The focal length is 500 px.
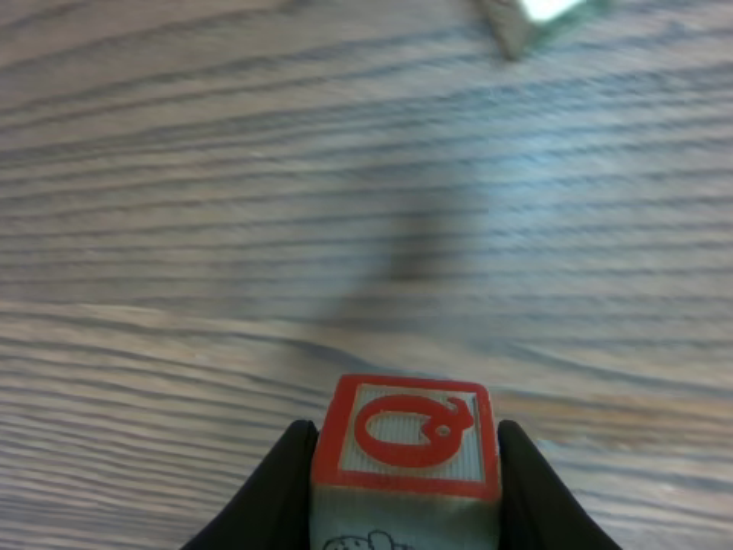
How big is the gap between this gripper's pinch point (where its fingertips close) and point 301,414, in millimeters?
80

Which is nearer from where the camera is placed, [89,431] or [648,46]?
[648,46]

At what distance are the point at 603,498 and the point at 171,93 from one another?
0.642 ft

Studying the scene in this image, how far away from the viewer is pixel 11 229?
0.178 meters

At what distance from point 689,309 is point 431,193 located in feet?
0.293

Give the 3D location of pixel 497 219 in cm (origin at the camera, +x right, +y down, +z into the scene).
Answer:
(4.2, -1.8, 15.6)

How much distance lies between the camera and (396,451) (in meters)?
0.078

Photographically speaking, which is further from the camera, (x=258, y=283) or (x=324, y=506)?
(x=258, y=283)

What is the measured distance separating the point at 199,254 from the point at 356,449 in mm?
112

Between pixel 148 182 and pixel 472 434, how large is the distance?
0.140 meters

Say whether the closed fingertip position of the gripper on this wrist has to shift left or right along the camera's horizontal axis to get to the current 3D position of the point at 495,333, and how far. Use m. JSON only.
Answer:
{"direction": "right", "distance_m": 0.038}

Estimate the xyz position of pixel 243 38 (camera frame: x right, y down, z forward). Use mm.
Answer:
(-40, -76, 163)

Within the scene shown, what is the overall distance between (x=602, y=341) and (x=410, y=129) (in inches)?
3.61

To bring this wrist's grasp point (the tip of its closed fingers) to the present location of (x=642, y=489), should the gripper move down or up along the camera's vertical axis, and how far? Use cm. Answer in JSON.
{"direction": "down", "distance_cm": 3.6}

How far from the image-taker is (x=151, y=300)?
0.174m

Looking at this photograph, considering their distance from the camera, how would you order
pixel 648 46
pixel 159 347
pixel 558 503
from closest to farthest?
pixel 558 503 < pixel 648 46 < pixel 159 347

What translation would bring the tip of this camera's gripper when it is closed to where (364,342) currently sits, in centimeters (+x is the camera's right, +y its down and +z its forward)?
(-0.5, -1.1, 7.0)

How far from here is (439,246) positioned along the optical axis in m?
0.159

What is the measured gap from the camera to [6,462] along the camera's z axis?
18.6 cm

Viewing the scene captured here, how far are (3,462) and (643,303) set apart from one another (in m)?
0.230

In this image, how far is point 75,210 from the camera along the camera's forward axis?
0.573 ft

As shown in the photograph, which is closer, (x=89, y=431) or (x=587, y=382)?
(x=587, y=382)

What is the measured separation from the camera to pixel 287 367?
0.169 meters

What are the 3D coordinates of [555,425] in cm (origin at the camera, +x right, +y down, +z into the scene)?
(6.2, 4.9, 15.9)

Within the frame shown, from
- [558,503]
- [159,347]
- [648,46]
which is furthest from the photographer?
[159,347]

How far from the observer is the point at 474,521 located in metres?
0.070

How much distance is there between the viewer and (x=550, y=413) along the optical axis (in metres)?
0.159
